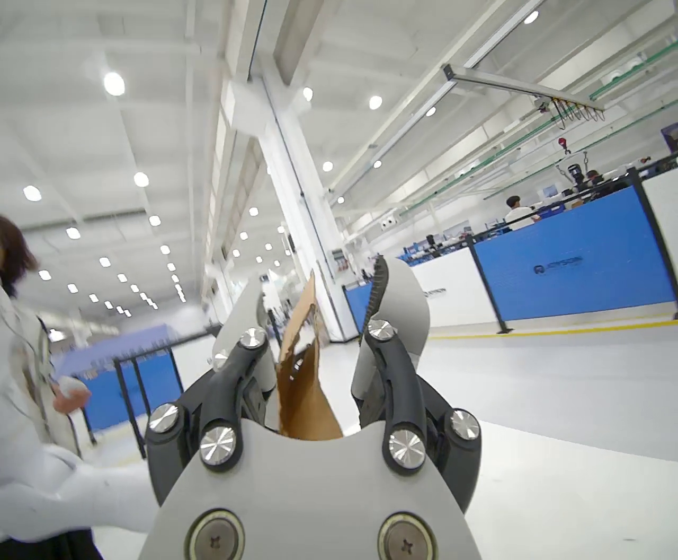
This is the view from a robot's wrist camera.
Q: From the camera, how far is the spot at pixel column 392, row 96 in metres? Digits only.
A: 4.06
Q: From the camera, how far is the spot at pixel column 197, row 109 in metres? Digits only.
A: 2.99
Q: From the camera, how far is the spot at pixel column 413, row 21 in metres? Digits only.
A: 3.05
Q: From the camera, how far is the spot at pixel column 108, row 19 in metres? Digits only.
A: 1.88
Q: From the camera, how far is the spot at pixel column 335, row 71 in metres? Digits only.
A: 3.29
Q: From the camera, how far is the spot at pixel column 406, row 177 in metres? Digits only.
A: 5.30
